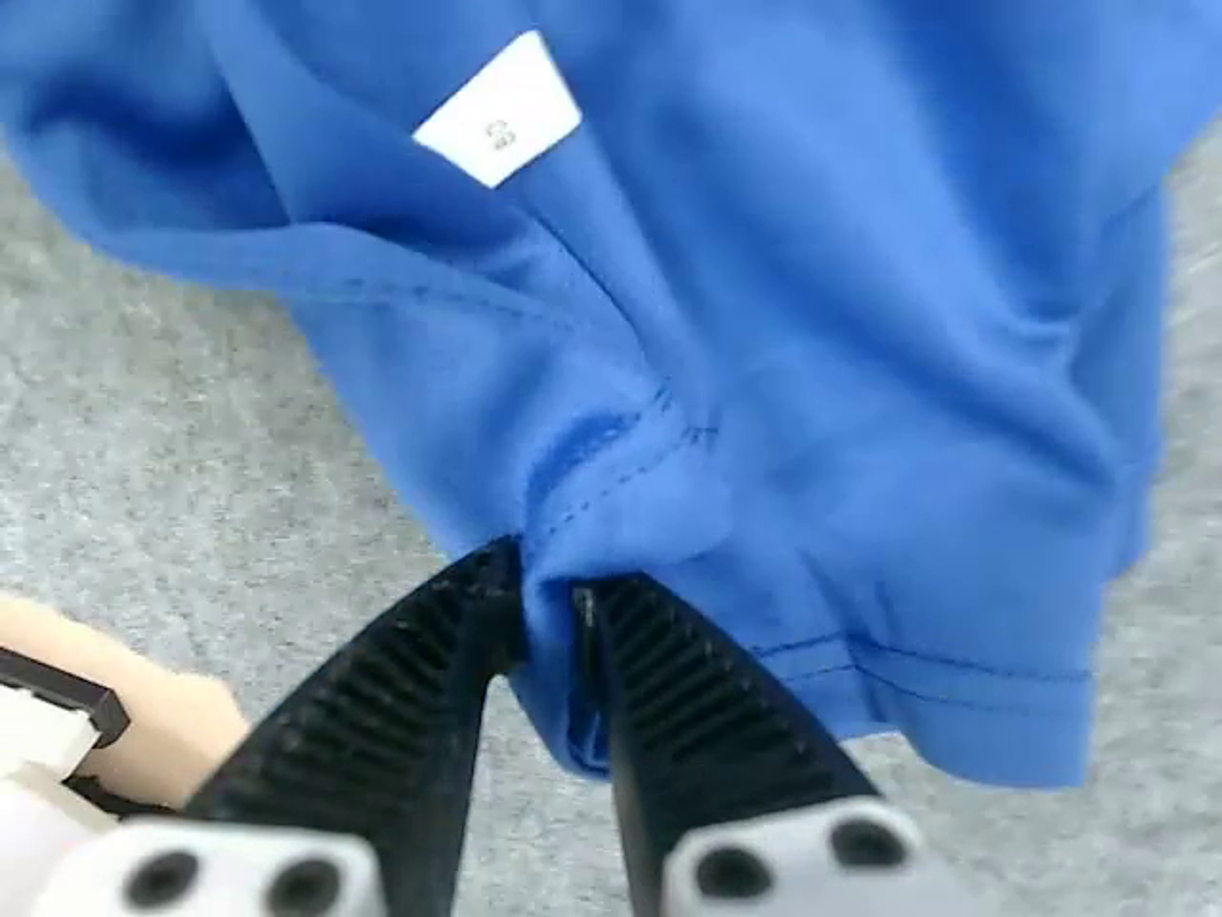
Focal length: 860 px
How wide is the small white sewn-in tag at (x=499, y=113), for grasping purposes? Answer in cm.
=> 1.4
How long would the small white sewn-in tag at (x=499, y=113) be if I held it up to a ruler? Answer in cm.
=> 2.1
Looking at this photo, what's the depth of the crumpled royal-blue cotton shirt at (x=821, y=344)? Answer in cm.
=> 14.1
